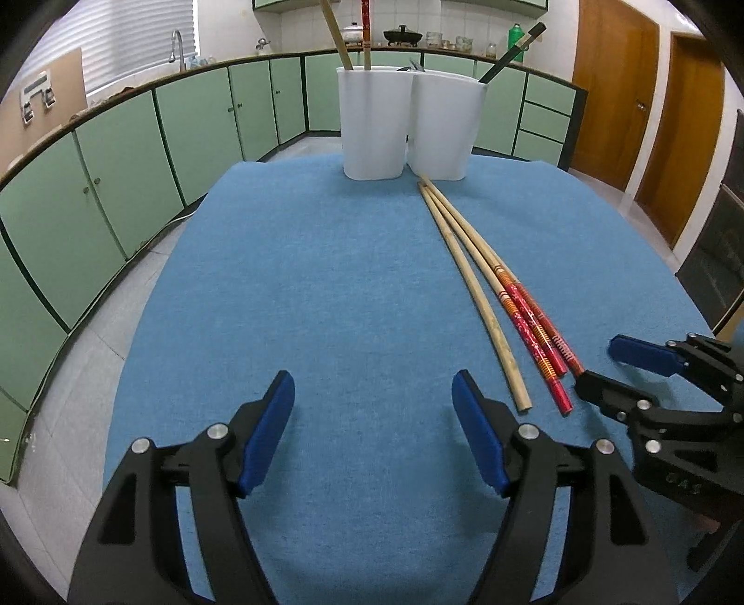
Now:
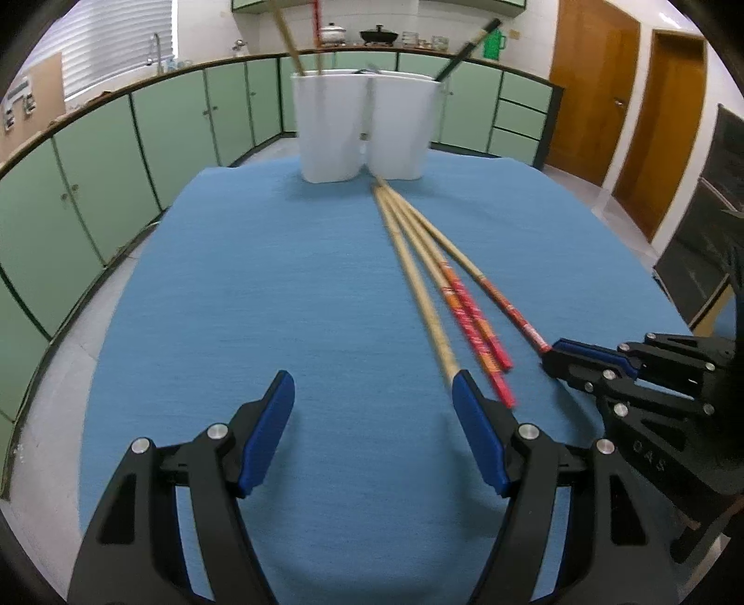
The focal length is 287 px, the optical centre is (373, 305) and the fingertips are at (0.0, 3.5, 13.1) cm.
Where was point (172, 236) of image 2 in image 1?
[204, 231]
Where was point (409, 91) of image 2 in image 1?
[456, 91]
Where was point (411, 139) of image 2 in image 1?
[458, 139]
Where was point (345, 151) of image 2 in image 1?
[390, 149]
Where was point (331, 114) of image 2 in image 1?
[377, 110]
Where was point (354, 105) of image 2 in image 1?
[400, 102]
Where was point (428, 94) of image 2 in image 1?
[475, 94]
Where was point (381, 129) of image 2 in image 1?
[427, 128]
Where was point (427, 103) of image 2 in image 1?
[474, 104]
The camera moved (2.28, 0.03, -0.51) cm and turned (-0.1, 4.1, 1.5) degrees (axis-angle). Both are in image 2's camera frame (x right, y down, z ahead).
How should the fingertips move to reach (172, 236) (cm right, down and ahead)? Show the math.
In image 1: (204, 231)
Lens distortion: too large to triangulate
Depth: about 22.7 cm
Right of the camera: about -20.0 cm
Down from the camera: about -6.9 cm
From the fingertips = (right, down, depth) - fingertips = (-20.0, -6.9, 22.7) - (0.0, 3.5, 13.1) = (-20.0, -10.4, 9.6) cm
Between the fingers? no
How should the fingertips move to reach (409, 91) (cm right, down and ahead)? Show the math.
In image 1: (456, 91)
Lens distortion: too large to triangulate
Depth: about 21.5 cm
Right of the camera: about 3.4 cm
Down from the camera: about -20.3 cm
From the fingertips = (right, down, depth) - fingertips = (3.4, -20.3, 21.5) - (0.0, 3.5, 13.1) = (3.4, -23.8, 8.4) cm
Between the fingers? no
